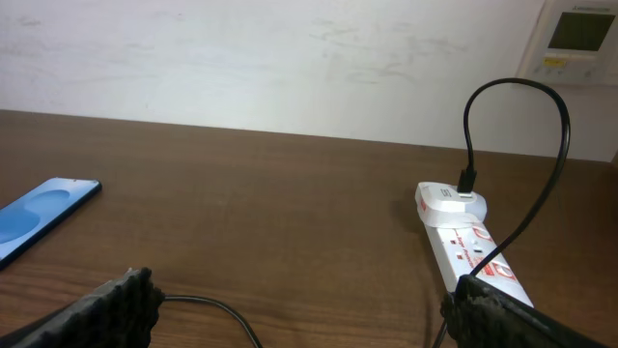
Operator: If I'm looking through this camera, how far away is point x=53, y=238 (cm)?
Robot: 34.0 cm.
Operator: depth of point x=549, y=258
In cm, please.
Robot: 35.9 cm.
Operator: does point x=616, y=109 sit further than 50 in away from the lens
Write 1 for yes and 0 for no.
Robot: 0
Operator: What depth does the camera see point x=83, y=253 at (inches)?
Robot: 12.7 in.
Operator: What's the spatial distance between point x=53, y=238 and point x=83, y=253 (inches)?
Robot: 2.0 in.
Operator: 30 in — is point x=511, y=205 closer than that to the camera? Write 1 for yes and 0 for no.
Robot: 1
